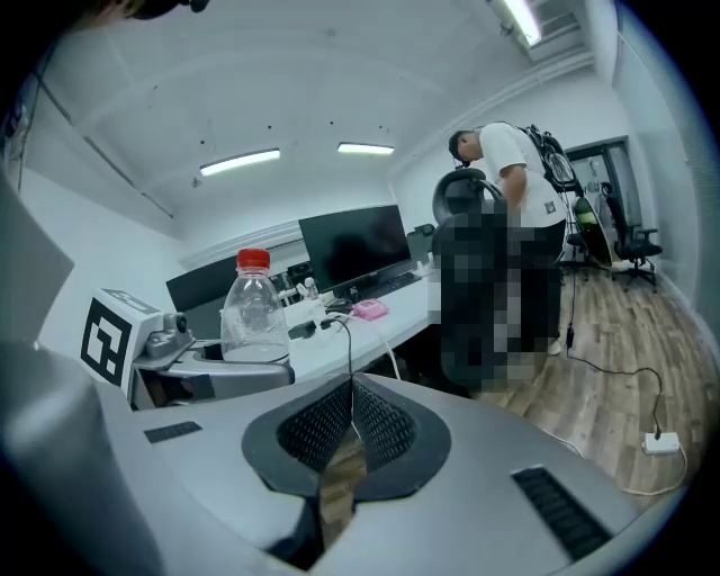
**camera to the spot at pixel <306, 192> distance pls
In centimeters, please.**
320.5 cm from the camera.

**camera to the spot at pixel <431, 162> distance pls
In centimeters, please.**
286.3 cm from the camera.

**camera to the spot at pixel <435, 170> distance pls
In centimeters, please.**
286.7 cm from the camera.

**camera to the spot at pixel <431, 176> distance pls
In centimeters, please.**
300.3 cm from the camera.

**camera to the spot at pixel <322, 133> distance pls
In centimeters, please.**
230.9 cm from the camera.

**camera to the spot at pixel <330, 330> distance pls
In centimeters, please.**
54.1 cm from the camera.

